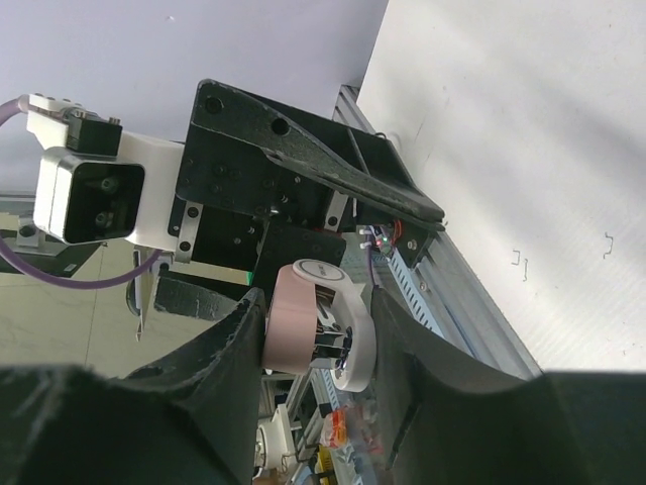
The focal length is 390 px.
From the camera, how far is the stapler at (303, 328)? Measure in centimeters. 12.5 centimeters
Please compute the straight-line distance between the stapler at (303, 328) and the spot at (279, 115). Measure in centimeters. 10.2 centimeters
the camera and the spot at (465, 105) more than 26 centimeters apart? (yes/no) yes
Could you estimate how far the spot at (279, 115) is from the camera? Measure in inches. 7.0 inches
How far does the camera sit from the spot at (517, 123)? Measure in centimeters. 36.8 centimeters
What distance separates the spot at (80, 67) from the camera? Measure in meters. 0.625 meters
